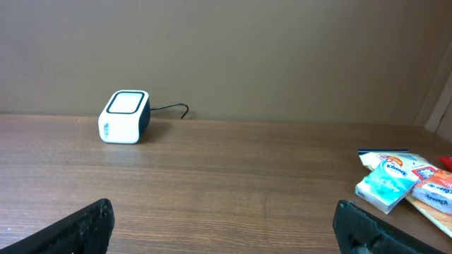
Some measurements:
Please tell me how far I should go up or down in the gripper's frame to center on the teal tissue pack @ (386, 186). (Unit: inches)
6.1 inches down.

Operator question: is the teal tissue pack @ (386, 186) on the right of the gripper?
Yep.

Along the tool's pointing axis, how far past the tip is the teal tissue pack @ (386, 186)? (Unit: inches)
Around 8.1 inches.

